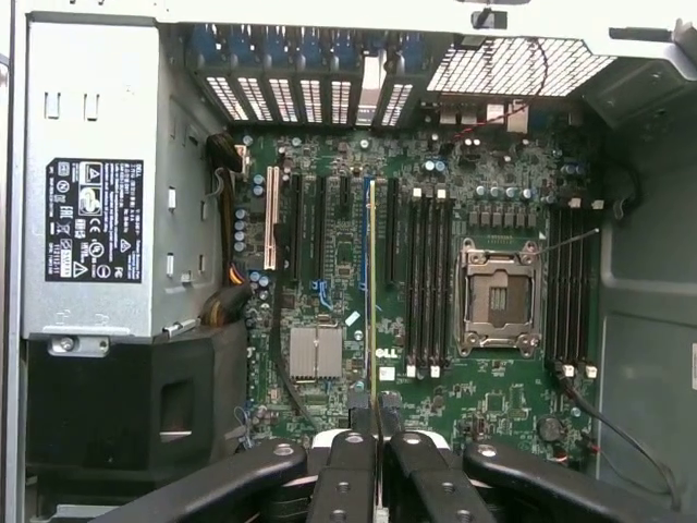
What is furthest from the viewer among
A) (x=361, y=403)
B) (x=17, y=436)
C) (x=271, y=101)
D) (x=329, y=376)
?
(x=329, y=376)

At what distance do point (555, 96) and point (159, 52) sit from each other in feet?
0.950

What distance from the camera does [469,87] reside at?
0.327m

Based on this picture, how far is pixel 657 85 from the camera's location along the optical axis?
0.269m

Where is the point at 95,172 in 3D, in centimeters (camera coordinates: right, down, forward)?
(-13.1, -4.9, 22.1)

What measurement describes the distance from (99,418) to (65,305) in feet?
0.202

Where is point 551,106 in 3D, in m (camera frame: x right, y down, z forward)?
(0.169, -0.133, 0.353)

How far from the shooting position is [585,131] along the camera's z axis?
1.232 ft

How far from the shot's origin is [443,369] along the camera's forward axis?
0.360m

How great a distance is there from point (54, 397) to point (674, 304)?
1.286 ft

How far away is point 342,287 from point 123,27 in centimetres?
23.6

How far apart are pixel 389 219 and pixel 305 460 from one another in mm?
284

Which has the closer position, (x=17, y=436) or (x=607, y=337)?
(x=17, y=436)

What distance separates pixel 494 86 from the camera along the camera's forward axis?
32.4cm

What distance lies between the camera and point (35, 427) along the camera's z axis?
0.725 feet

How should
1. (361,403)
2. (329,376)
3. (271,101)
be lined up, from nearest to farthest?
(361,403) → (271,101) → (329,376)

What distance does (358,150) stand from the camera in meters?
0.372

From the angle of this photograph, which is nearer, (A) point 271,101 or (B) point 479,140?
(A) point 271,101

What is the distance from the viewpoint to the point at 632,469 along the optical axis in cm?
33.2

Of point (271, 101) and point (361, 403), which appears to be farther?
point (271, 101)

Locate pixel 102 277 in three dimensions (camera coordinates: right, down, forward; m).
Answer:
(-0.127, 0.005, 0.222)

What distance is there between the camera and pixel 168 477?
9.10 inches

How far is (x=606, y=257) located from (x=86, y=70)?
407 millimetres
